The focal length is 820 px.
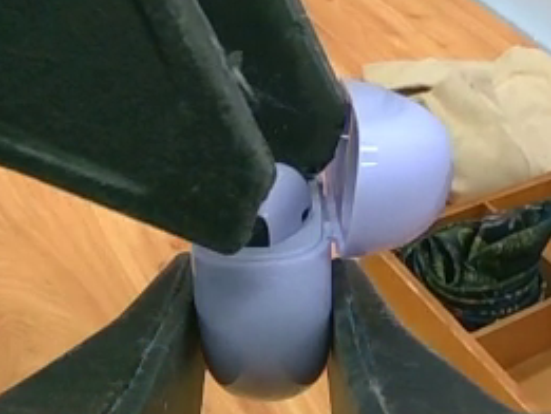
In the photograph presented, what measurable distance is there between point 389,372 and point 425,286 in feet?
1.195

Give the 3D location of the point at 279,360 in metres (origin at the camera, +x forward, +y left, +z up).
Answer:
(0.117, -0.001, -0.021)

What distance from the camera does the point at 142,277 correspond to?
0.500m

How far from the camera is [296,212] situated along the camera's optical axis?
115mm

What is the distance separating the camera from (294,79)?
0.124 m

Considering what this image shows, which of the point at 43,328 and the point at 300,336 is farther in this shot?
the point at 43,328

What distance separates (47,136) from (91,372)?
0.090ft

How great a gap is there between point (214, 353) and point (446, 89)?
0.484 metres

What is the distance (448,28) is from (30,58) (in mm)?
757

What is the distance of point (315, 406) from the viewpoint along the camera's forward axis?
1.436ft

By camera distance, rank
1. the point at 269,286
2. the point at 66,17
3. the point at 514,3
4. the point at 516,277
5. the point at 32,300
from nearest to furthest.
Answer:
the point at 66,17 → the point at 269,286 → the point at 516,277 → the point at 32,300 → the point at 514,3

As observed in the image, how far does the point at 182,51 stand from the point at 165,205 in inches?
0.71

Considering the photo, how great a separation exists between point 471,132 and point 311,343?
47.0cm

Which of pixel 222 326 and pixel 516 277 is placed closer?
pixel 222 326

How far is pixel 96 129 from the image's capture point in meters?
0.094

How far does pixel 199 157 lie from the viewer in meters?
0.093

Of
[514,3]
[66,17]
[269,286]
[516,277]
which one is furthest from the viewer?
[514,3]

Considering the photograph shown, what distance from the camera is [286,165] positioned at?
0.124 metres

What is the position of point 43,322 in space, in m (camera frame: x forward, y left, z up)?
(0.464, 0.129, -0.064)

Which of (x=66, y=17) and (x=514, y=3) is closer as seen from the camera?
(x=66, y=17)

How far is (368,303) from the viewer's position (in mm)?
119

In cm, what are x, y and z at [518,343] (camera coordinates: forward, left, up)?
(45.0, -13.3, -7.4)

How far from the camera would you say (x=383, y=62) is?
69.1 centimetres
